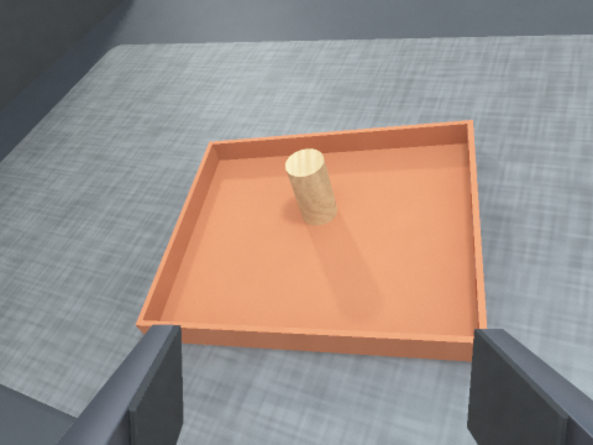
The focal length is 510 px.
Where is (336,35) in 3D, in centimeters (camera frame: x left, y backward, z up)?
(-4.4, -57.1, 20.8)

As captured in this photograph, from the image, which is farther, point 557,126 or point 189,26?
point 189,26

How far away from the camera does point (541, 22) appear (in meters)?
0.495

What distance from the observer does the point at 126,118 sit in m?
0.562

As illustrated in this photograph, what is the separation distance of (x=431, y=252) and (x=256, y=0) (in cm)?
47.8

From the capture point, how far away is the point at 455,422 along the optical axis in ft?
0.915

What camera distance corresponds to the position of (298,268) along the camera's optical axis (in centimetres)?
36.6

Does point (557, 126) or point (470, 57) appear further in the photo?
point (470, 57)

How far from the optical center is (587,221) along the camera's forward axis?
340mm

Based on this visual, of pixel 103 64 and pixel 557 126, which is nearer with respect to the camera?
pixel 557 126

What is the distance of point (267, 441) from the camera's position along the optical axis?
0.294 metres

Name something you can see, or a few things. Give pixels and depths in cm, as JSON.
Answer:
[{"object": "cylinder", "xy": [311, 187], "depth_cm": 35.8}, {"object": "tray", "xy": [336, 265], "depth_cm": 36.0}]

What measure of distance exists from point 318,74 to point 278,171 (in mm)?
142

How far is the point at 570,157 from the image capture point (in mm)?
378

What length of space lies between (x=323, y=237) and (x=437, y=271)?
0.086 metres

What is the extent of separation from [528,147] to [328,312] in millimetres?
200

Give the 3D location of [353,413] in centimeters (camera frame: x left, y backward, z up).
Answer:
(-3.2, -29.4, -10.9)

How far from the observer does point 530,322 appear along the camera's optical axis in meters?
0.306
